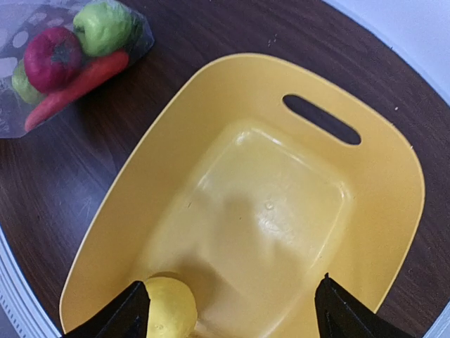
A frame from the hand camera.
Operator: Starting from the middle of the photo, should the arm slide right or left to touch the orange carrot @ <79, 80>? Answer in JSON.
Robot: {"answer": "left"}
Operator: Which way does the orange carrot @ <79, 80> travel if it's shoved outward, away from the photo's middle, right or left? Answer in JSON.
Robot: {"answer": "left"}
